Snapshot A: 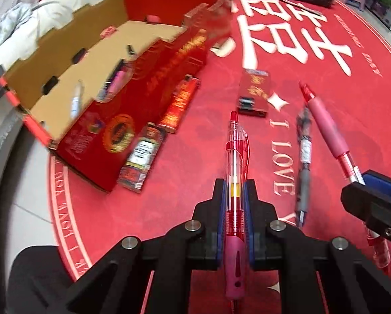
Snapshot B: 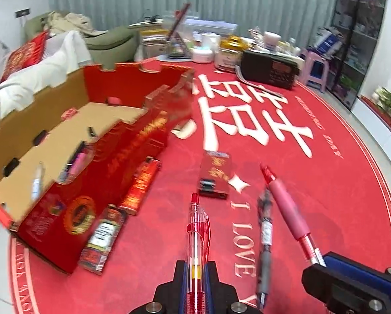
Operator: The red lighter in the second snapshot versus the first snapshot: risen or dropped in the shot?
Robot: dropped
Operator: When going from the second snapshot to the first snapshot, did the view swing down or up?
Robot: down
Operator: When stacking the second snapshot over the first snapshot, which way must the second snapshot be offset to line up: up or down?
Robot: up
